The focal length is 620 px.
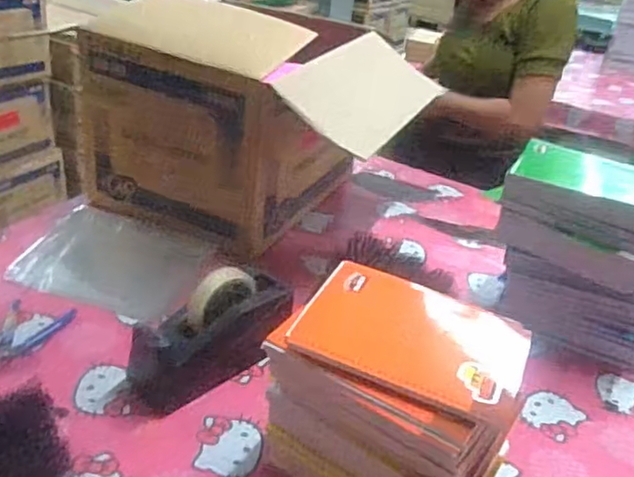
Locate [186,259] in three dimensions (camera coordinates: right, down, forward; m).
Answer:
(-0.227, 0.037, 1.079)

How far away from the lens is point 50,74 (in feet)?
7.41

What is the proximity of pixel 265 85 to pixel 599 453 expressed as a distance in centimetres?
63.4

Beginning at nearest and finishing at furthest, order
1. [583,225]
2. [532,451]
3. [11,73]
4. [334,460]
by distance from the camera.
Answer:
1. [334,460]
2. [532,451]
3. [583,225]
4. [11,73]

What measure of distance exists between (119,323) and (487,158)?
95.2 centimetres

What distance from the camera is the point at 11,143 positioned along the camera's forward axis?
2230 mm

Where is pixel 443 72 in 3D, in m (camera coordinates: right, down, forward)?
(0.300, -0.393, 1.476)

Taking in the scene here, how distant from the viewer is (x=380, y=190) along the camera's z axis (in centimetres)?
132.3

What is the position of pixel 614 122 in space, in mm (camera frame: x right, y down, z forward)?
(1008, -393, 2113)

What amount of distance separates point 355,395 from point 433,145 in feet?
3.34

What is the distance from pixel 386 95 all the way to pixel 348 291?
51.5 cm

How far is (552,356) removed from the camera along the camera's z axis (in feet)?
2.99

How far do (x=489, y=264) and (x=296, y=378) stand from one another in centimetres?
62.9

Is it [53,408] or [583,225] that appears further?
[583,225]

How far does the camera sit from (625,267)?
33.49 inches

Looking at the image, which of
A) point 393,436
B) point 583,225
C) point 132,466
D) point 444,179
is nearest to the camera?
point 393,436

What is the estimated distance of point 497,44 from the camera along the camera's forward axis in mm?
1408

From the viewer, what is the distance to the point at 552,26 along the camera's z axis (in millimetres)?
1364

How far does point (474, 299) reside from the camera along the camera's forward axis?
3.294 feet

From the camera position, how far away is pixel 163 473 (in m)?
0.65

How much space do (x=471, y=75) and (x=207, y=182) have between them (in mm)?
754

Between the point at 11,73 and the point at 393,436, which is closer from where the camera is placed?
the point at 393,436
